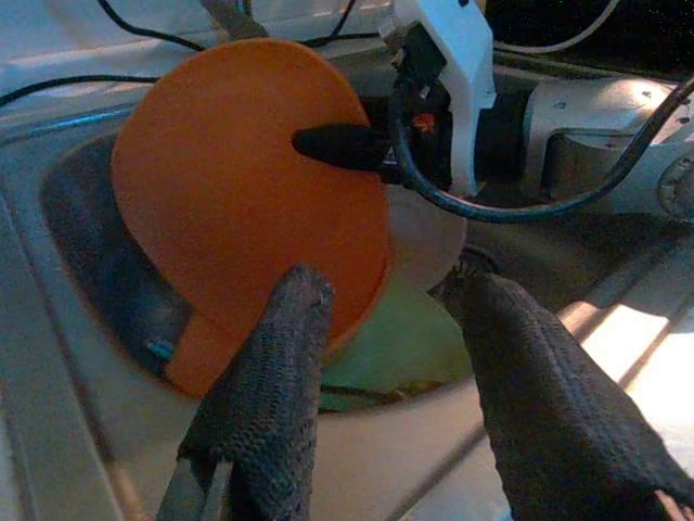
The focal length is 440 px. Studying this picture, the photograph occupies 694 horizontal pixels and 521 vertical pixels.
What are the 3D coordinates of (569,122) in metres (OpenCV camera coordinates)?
(0.105, -0.071, 0.213)

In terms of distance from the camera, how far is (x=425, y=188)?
19.7cm

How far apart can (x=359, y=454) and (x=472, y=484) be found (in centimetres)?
3.2

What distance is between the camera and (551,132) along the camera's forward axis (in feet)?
0.710

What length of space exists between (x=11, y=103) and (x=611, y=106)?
45.2 centimetres

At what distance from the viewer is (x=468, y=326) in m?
0.097

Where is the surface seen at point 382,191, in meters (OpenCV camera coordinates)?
(0.018, -0.047, 0.272)

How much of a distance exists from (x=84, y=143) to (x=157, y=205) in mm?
75

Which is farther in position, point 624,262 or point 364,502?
point 624,262

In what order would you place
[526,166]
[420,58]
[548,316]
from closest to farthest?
[548,316] < [420,58] < [526,166]

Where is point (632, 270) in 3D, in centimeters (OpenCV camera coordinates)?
(12.2, 0.1, 19.2)

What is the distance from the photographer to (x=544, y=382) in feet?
0.220

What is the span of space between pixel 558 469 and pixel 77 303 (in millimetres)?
187

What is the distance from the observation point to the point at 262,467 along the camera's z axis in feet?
0.188

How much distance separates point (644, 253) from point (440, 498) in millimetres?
155

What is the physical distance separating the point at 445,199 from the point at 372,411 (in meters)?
0.100

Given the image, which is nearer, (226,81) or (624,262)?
(624,262)

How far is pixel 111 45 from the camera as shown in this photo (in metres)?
0.405

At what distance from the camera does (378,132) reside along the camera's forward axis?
0.245 metres

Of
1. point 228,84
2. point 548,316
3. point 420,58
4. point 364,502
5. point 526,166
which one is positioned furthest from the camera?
point 228,84

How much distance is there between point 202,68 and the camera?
284 mm

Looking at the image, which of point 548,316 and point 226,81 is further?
point 226,81

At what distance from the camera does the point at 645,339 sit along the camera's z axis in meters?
0.162
